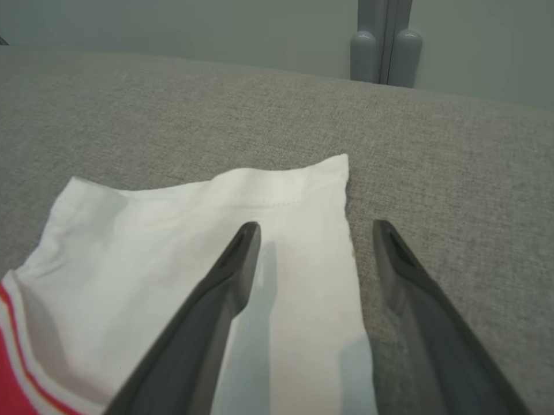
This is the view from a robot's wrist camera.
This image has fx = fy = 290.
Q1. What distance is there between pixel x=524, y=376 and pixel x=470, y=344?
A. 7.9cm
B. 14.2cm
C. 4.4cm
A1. C

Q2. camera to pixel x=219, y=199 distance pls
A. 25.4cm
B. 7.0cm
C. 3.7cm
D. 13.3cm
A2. D

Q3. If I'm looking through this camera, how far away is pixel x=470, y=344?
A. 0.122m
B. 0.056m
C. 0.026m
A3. B

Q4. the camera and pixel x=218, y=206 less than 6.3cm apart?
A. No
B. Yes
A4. A

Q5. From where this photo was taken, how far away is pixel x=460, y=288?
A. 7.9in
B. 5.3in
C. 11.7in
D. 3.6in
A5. D

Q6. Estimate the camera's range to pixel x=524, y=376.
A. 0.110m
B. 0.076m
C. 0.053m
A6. B

